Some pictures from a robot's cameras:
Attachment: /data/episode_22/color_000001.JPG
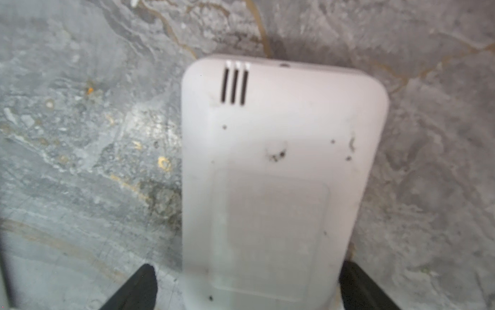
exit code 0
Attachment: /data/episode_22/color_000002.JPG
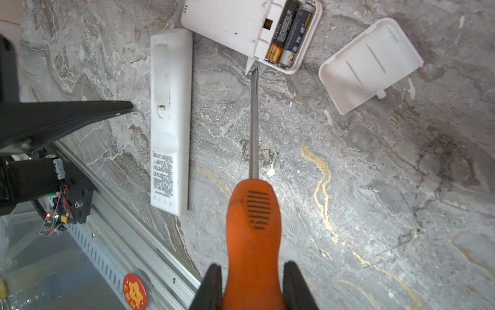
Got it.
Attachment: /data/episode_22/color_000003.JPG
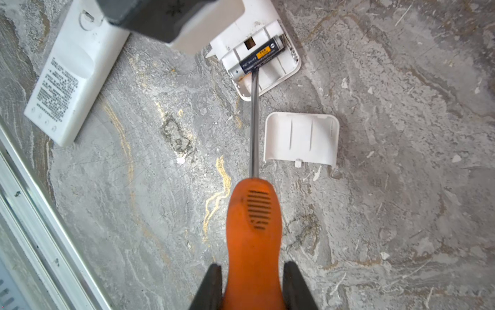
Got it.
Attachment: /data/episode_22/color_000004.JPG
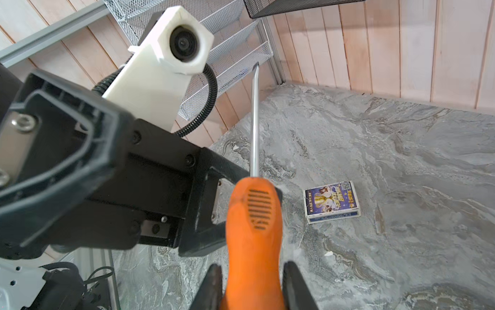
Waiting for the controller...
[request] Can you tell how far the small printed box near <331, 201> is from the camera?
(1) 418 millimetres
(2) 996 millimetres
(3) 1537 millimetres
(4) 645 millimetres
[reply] (1) 418 millimetres
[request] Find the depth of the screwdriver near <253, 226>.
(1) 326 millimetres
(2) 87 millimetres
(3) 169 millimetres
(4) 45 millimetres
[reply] (2) 87 millimetres
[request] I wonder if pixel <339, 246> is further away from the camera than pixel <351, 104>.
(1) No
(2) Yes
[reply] (1) No
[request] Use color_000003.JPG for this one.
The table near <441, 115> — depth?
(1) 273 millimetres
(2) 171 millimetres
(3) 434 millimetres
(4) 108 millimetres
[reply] (2) 171 millimetres
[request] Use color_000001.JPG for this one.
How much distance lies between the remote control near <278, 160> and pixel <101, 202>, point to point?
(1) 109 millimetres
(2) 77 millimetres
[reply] (2) 77 millimetres
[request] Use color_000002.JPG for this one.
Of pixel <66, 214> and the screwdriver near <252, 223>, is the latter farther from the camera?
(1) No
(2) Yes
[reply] (1) No
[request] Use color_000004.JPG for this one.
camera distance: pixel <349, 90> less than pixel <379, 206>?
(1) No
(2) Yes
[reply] (1) No
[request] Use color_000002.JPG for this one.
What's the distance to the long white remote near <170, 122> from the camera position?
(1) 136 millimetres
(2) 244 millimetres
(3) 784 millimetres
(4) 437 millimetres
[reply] (2) 244 millimetres
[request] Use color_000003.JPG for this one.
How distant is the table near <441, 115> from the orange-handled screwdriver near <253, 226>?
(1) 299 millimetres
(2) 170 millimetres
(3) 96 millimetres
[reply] (2) 170 millimetres
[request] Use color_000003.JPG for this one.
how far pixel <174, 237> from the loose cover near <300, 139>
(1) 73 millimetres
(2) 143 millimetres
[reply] (2) 143 millimetres
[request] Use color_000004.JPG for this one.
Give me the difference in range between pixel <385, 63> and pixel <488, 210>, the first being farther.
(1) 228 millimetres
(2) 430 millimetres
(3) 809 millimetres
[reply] (1) 228 millimetres
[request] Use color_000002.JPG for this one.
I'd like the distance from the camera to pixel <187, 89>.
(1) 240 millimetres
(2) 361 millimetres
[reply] (1) 240 millimetres
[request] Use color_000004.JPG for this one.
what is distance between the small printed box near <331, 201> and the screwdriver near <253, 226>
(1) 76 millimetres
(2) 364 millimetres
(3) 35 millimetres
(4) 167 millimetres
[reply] (2) 364 millimetres
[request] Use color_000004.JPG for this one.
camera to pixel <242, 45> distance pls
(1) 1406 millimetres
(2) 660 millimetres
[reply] (2) 660 millimetres
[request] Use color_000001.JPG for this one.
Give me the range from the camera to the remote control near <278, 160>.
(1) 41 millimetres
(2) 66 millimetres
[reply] (2) 66 millimetres
